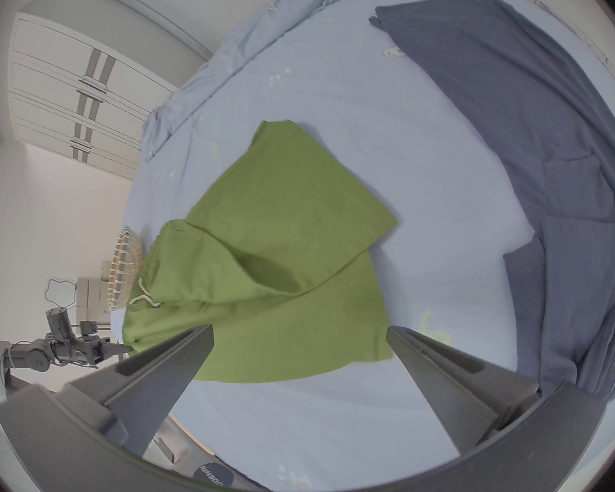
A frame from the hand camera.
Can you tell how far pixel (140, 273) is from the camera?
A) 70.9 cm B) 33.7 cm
B)
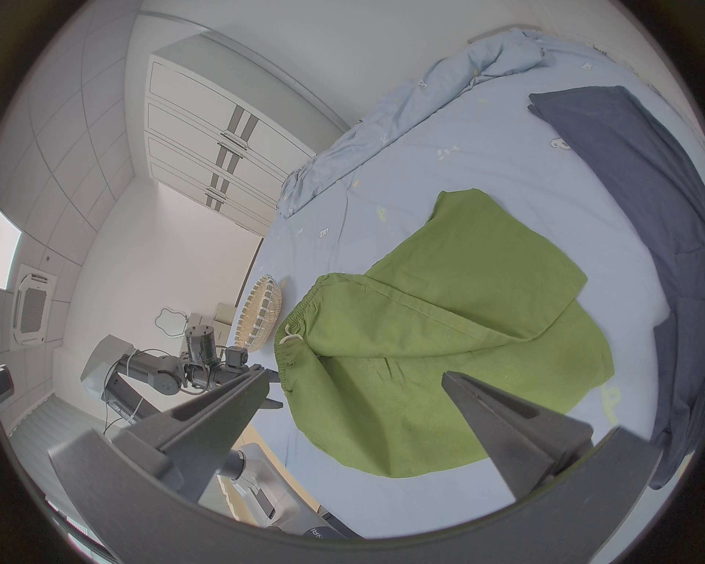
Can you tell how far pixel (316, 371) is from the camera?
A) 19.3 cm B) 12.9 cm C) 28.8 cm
C)
